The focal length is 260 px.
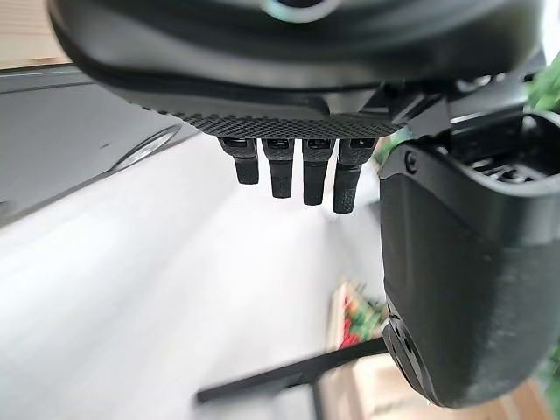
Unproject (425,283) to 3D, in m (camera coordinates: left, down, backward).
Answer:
(-0.035, 0.017, -0.070)

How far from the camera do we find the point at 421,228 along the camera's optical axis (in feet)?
0.215

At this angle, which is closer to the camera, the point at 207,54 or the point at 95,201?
the point at 207,54

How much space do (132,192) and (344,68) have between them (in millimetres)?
745

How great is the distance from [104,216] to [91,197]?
0.049 metres

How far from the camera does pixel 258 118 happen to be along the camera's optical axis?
6.8cm

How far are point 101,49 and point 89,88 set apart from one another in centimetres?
27.6

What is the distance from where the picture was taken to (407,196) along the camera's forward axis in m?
0.069

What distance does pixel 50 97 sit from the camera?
21.7 cm

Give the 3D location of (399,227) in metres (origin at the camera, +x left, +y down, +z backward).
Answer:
(-0.030, 0.002, -0.076)

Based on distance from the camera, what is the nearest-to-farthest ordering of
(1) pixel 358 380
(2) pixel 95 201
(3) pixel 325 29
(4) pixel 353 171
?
1. (3) pixel 325 29
2. (4) pixel 353 171
3. (1) pixel 358 380
4. (2) pixel 95 201

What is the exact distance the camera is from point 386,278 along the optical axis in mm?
101

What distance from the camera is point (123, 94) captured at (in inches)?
2.16

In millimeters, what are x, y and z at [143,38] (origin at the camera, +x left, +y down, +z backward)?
(25, -30, -44)

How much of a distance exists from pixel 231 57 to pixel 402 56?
29 millimetres

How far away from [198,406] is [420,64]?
2.273 feet

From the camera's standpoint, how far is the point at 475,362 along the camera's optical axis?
0.064 meters

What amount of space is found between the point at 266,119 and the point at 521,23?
0.050 metres

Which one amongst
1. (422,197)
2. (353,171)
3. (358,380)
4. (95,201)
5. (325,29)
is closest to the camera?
(325,29)

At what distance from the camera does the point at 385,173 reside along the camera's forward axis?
78 mm

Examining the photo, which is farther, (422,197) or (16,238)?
(16,238)

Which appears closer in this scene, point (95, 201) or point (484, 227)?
point (484, 227)

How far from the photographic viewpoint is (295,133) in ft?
0.266
